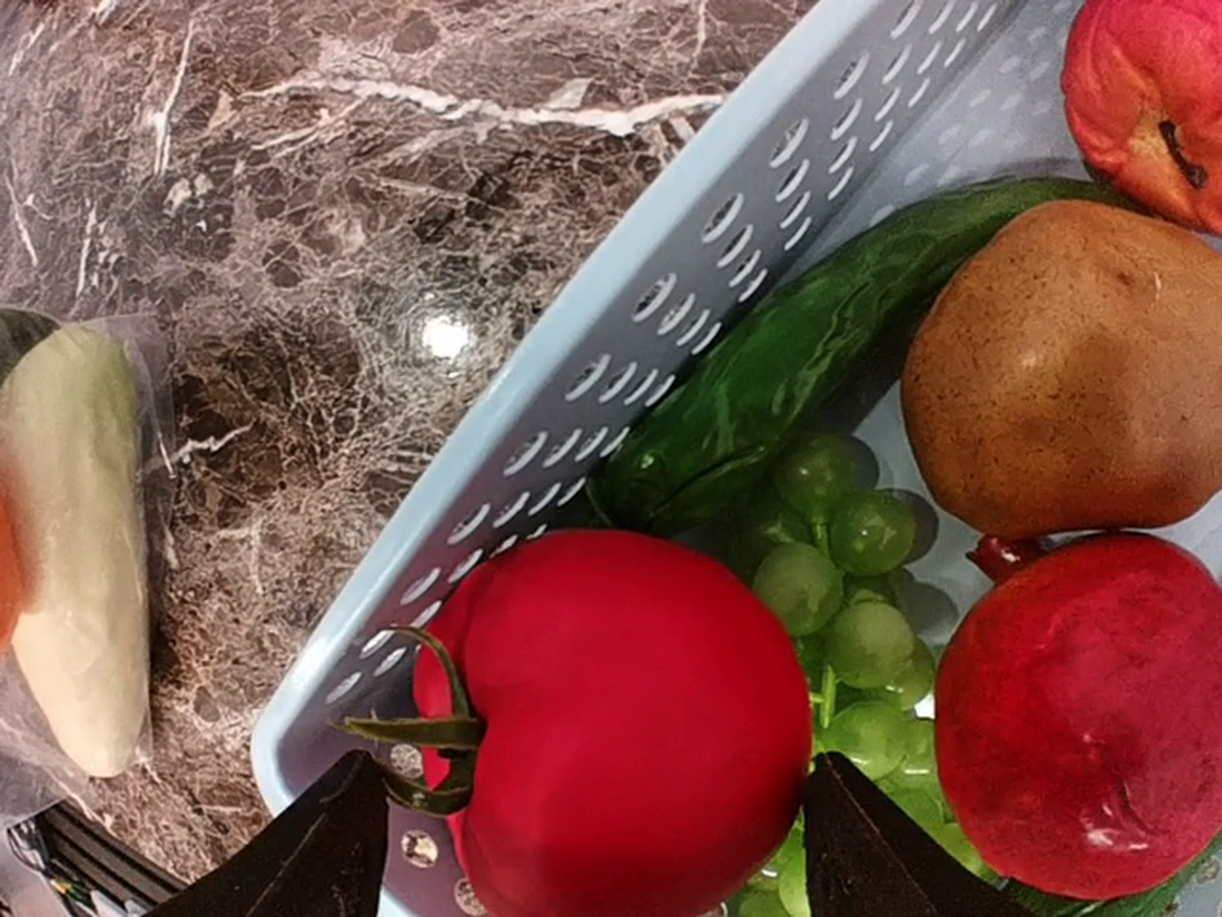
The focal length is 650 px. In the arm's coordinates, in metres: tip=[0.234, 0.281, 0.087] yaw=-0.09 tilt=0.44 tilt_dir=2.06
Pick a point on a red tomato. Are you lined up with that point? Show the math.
Red tomato: pixel (638, 688)
Spot straight below the gripper: (595, 791)
Gap right in the image ≈ 0.007 m
Gap up in the image ≈ 0.020 m
Image right, in the arm's axes = (cos(yaw), sin(yaw)) = (cos(-0.09), sin(-0.09)) = (0.996, -0.090)
Image up, in the arm's axes = (-sin(yaw), cos(yaw)) = (0.090, 0.996)
Move = gap right · image right + gap up · image up = 0.007 · (0.996, -0.090) + 0.020 · (0.090, 0.996) = (0.009, 0.019) m
New position = tip + move = (0.234, 0.281) + (0.009, 0.019) = (0.243, 0.300) m
Length of the move = √(0.009² + 0.019²) = 0.021 m
Lined up (within 0.02 m)? 0.021 ≥ 0.02, so no
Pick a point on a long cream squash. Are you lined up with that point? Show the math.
Long cream squash: pixel (69, 402)
Spot straight below the gripper: (595, 791)
Gap right in the image ≈ -0.155 m
Gap up in the image ≈ 0.065 m
Image right, in the arm's axes = (cos(yaw), sin(yaw)) = (cos(-0.09), sin(-0.09)) = (0.996, -0.090)
Image up, in the arm's axes = (-sin(yaw), cos(yaw)) = (0.090, 0.996)
Move = gap right · image right + gap up · image up = -0.155 · (0.996, -0.090) + 0.065 · (0.090, 0.996) = (-0.149, 0.079) m
New position = tip + move = (0.234, 0.281) + (-0.149, 0.079) = (0.085, 0.360) m
Length of the move = √((-0.149)² + 0.079²) = 0.169 m
Lined up (within 0.02 m)? 0.169 ≥ 0.02, so no
